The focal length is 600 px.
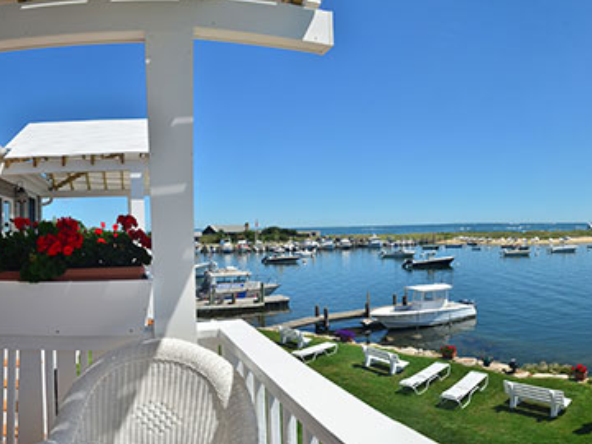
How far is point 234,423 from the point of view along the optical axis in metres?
1.87

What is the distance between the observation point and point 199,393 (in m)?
1.95

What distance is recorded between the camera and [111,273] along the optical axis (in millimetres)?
2450

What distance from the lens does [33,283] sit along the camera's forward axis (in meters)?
2.51

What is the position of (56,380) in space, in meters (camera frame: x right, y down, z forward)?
(-0.85, 0.60, 2.64)

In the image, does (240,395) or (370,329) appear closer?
(240,395)

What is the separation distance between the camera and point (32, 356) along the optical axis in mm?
2623

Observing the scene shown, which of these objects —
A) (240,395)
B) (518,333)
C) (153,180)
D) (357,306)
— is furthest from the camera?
(357,306)

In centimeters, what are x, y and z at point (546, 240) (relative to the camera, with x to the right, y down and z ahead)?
(3055, 237, 6796)

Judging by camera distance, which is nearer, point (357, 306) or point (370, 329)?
point (370, 329)

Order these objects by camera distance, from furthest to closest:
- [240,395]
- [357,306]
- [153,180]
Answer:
[357,306]
[153,180]
[240,395]

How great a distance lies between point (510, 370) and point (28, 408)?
14080mm

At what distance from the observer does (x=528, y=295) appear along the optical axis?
31.6m

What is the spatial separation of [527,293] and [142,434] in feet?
109

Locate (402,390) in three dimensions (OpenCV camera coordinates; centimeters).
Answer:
(243, 378, 1328)

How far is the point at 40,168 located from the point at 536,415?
30.1 ft

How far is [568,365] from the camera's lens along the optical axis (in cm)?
1668

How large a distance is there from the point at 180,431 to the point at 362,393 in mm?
11923

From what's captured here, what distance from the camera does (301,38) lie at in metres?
2.44

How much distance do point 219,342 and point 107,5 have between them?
53.4 inches

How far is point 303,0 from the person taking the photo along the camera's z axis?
2454 millimetres

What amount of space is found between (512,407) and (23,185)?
31.3 ft
